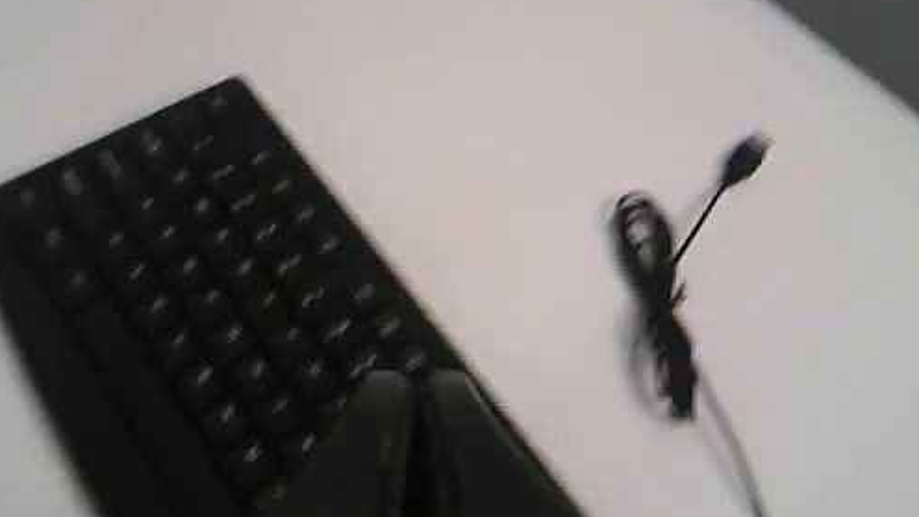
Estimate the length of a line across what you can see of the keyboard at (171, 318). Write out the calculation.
Real size ≈ 14.9 cm
Endpoints: (47, 410), (334, 200)
Apparent size = sqrt((334 - 47)^2 + (410 - 200)^2) = 356 px
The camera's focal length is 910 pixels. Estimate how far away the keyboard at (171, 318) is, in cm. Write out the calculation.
Distance = focal length * real size / apparent size = 910 * 14.9 / 356 = 38.1 cm
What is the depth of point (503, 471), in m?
0.088
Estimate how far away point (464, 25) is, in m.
0.519
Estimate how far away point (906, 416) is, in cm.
42.2
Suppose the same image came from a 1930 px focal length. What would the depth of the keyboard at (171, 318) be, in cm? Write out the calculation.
Distance = focal length * real size / apparent size = 1930 * 14.9 / 356 = 80.8 cm
